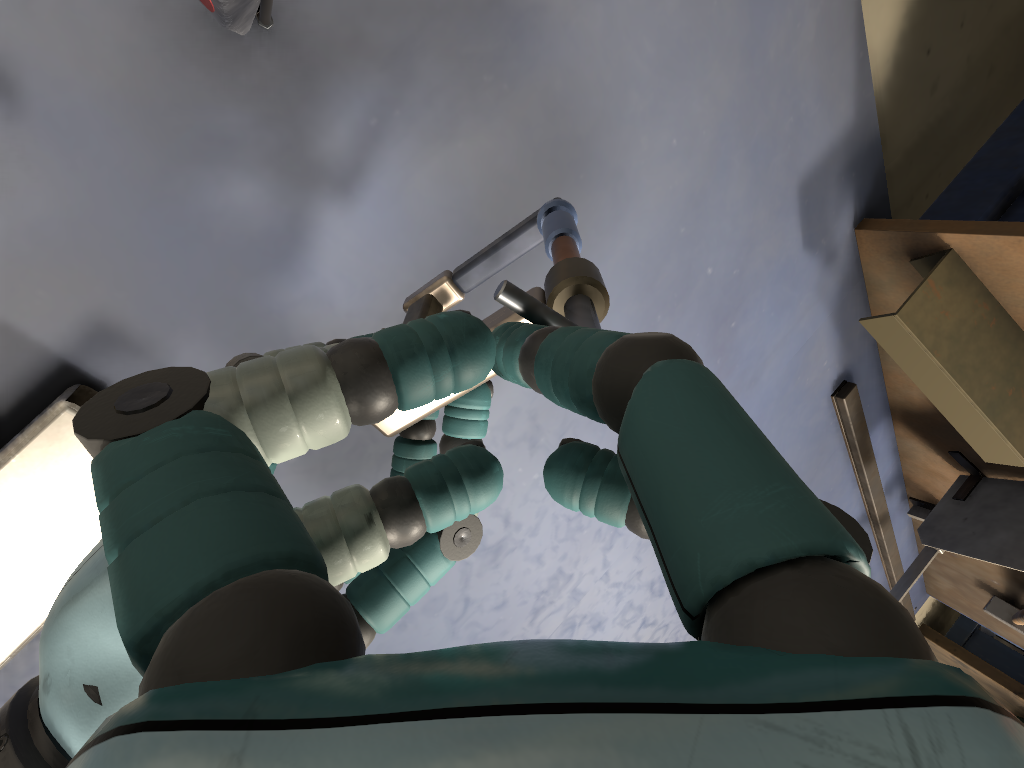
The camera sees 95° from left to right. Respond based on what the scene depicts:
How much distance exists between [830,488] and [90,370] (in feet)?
3.36

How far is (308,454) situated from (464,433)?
10.50 inches

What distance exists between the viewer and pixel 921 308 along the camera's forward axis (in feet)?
1.79

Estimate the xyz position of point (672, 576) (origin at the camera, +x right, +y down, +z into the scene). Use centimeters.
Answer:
(1.8, 2.2, 5.3)

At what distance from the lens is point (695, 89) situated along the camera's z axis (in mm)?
446

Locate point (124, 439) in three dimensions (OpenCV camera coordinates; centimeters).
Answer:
(-5.2, 0.7, 6.3)

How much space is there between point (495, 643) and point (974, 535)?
1.03 metres

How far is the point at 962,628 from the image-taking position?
1471 mm

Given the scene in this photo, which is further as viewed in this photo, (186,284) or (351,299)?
(351,299)

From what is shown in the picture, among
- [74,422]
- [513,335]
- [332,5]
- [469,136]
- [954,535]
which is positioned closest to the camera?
[74,422]

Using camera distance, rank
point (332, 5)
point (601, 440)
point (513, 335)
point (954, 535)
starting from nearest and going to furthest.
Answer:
point (513, 335)
point (332, 5)
point (601, 440)
point (954, 535)

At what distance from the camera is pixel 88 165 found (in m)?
0.27

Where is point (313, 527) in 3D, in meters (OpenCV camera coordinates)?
(-0.040, 0.029, 0.095)

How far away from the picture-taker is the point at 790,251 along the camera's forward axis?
23.07 inches

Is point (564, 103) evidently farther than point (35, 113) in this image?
Yes

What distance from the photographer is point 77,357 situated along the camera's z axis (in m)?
0.29

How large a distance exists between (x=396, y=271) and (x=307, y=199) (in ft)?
0.26

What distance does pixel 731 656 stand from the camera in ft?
0.12

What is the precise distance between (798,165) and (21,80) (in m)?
0.67

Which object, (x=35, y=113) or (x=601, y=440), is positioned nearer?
(x=35, y=113)

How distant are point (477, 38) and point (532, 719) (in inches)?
16.43

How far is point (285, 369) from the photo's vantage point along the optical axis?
0.07 m

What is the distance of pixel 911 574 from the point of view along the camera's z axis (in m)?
0.94
